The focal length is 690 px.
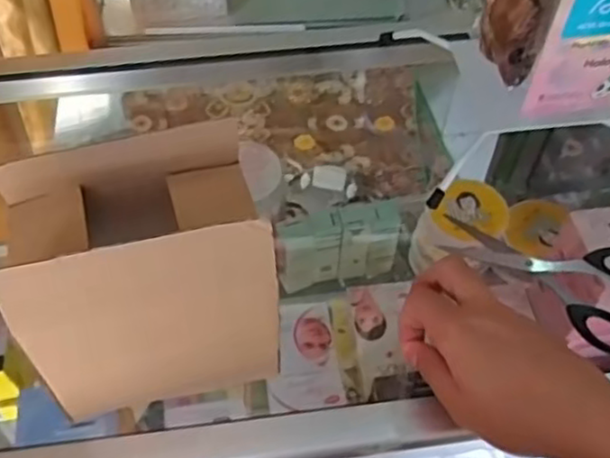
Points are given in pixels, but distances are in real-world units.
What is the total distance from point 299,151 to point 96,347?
1569 mm

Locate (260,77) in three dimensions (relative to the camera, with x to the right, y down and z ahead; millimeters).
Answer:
(-126, -430, 1958)

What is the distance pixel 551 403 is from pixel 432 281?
109mm

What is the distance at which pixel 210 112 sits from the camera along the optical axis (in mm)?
1977

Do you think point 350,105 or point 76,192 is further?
point 350,105

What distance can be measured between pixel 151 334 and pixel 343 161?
1576 millimetres

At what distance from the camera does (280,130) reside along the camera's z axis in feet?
6.563

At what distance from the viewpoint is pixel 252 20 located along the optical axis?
2.074m

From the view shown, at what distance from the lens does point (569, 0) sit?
398 mm

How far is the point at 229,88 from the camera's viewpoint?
196.3 centimetres

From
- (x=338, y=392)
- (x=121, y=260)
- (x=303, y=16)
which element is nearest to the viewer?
(x=121, y=260)

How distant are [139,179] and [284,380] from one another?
1.096 feet

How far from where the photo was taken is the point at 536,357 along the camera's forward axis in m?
0.366

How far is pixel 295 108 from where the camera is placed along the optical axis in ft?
6.540

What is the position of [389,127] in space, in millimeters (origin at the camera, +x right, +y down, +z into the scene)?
(241, -289, 1968)

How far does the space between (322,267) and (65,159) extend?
0.413 m

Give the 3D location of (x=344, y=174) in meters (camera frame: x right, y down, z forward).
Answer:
(0.101, -0.139, 1.764)

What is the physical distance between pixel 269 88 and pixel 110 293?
5.569 feet

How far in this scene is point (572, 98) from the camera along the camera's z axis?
46.2cm

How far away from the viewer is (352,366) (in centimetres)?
65.7

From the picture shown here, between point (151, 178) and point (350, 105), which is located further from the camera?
point (350, 105)

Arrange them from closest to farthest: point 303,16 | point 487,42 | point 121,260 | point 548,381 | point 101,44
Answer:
point 121,260 → point 548,381 → point 487,42 → point 101,44 → point 303,16
